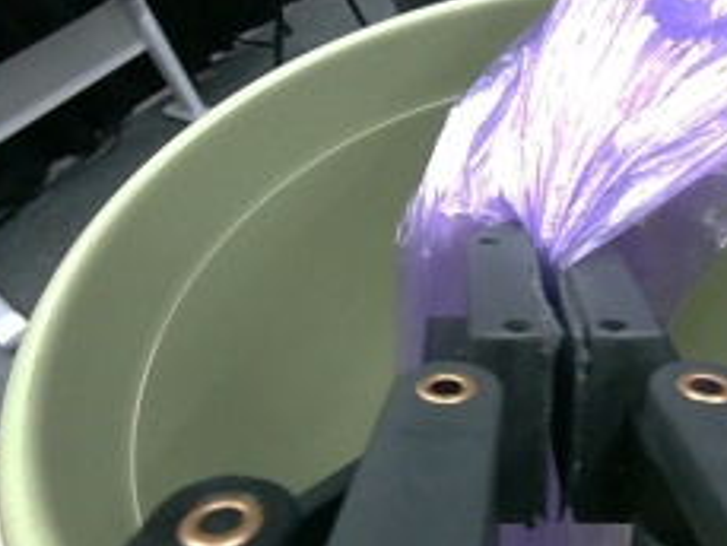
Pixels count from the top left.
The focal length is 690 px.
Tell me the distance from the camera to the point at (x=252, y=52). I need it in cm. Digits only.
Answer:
230.5
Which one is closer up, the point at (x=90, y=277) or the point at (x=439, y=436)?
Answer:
point at (x=439, y=436)
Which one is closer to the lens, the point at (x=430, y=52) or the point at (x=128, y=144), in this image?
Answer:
point at (x=430, y=52)
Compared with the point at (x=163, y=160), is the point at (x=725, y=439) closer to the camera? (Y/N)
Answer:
Y.
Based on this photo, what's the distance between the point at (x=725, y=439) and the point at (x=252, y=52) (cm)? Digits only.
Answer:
239.1
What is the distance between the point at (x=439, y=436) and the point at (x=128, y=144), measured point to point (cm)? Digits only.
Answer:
223.7
